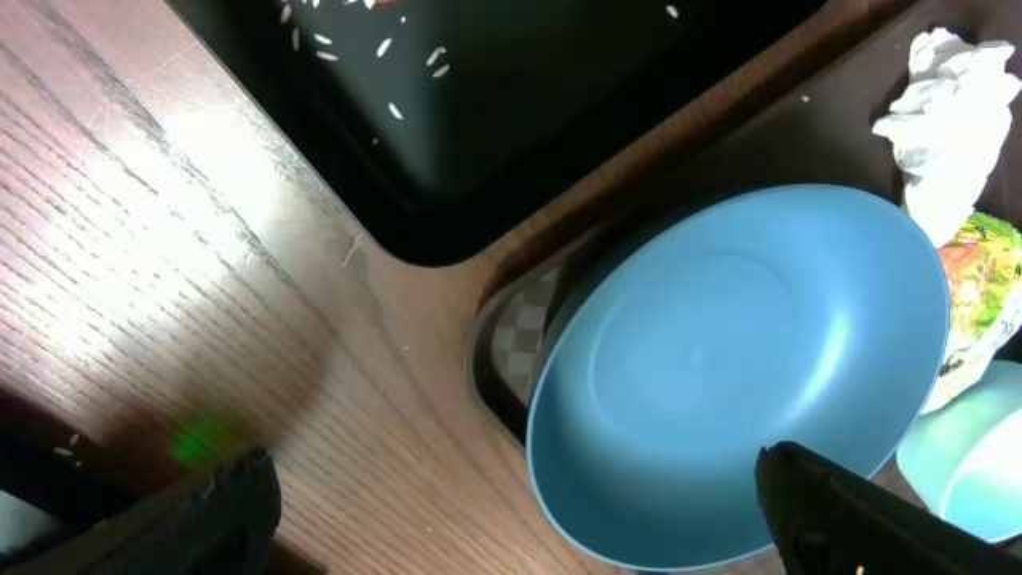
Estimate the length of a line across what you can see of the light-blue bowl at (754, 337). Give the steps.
Actual size ≈ 19.6 cm
Edges: (543, 506), (928, 243)
Size in the image = √((928 − 543)² + (506 − 243)²) = 466 px
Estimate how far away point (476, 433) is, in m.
0.266
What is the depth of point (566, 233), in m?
0.230
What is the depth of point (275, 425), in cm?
24.0
